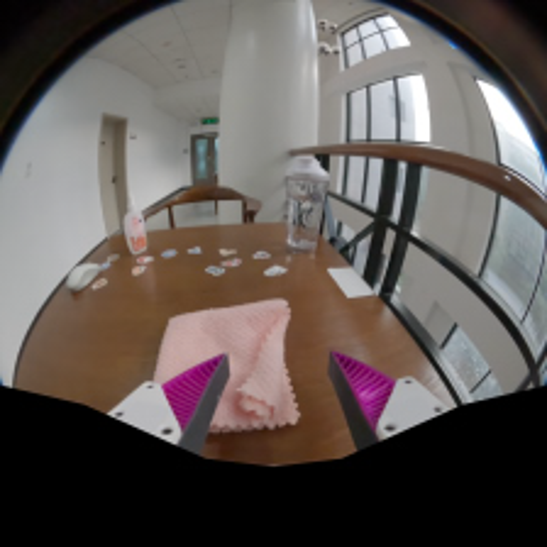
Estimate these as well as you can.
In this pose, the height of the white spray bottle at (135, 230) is 12.2 cm.
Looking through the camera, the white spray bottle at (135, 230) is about 42.6 cm away.
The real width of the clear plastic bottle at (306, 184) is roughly 7.5 cm.
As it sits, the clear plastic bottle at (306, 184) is 19.5 cm tall.
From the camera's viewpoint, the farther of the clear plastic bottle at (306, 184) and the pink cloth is the clear plastic bottle.
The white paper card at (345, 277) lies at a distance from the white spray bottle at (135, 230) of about 48.2 cm.
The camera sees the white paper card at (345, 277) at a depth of 39.3 cm.
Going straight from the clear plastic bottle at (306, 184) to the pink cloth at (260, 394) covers 36.6 cm.
